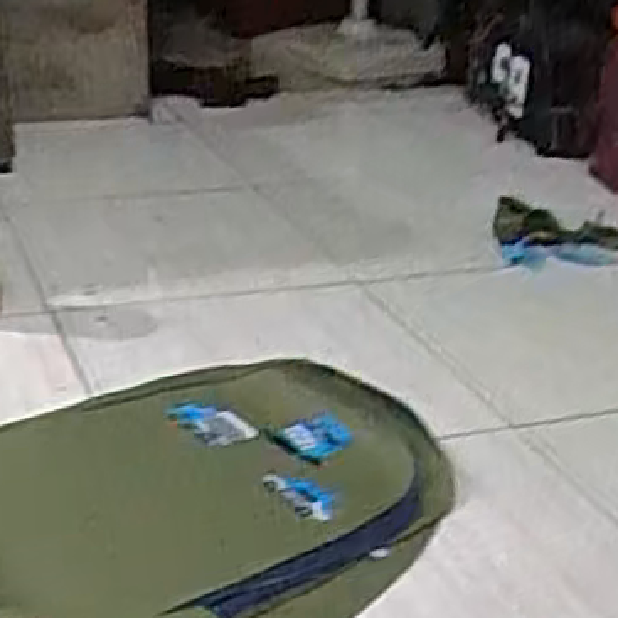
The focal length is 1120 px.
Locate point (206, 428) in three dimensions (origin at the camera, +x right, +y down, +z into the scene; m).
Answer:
(-0.097, 0.113, 1.053)

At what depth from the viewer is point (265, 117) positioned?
2.277 metres

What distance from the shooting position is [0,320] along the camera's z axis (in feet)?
4.151

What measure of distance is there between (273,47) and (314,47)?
87 millimetres

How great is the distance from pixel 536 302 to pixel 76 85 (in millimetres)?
916

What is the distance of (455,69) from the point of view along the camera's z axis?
2.430 metres

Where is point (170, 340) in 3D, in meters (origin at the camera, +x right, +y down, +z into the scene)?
(-0.157, 0.037, 1.278)

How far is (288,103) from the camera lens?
230.8 centimetres

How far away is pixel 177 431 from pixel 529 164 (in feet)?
3.718

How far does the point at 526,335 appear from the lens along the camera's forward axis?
1518mm

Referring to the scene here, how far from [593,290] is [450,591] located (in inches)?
30.21

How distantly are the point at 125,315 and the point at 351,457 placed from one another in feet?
1.230

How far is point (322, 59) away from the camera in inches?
100.79

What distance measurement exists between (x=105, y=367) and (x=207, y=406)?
240mm

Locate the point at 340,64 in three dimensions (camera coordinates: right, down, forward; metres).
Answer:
(0.068, -0.525, 2.564)

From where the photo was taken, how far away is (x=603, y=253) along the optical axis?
1543mm

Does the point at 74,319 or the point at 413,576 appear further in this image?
the point at 74,319

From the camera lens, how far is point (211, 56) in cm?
246.8

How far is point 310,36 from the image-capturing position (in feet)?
8.253
